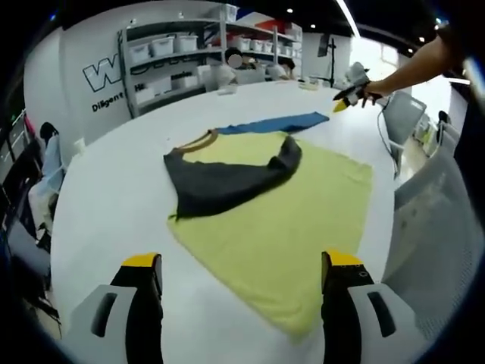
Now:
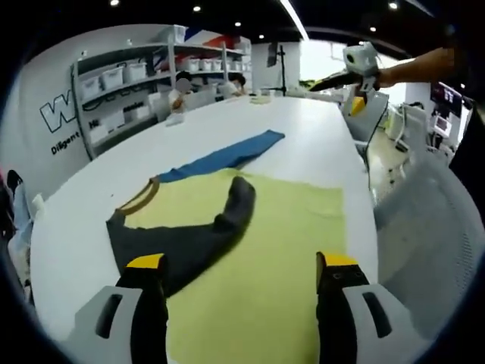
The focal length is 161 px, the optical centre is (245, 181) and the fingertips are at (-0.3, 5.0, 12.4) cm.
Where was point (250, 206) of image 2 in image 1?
[297, 160]
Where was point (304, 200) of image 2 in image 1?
[340, 166]
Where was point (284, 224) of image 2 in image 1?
[323, 178]
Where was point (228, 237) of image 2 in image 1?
[279, 175]
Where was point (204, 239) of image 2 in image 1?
[259, 174]
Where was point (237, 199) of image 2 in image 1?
[288, 151]
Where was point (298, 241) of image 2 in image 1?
[332, 193]
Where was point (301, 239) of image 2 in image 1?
[334, 193]
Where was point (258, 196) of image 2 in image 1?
[303, 155]
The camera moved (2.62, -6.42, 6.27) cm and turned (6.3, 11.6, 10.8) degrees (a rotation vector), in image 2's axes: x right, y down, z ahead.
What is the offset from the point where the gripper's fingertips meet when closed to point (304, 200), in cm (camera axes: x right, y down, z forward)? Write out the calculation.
In image 1: (340, 166)
Lens distortion: too large to triangulate
Depth by eye ≈ 28.1 cm
Right of the camera ≈ 10.8 cm
Down from the camera ≈ 3.5 cm
From the fingertips = (right, down, depth) - fingertips = (10.8, 3.5, 28.1) - (-0.3, 5.0, 12.4) = (11.1, -1.5, 15.7) cm
Is that point where the fingertips would close? no
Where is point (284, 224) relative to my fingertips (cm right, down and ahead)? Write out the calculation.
In image 1: (323, 178)
Lens distortion: too large to triangulate
Depth by eye ≈ 24.3 cm
Right of the camera ≈ 6.1 cm
Down from the camera ≈ 6.7 cm
From the fingertips = (right, down, depth) - fingertips = (6.1, 6.7, 24.3) - (-0.3, 5.0, 12.4) = (6.4, 1.7, 11.9) cm
Is that point where the fingertips would close? no
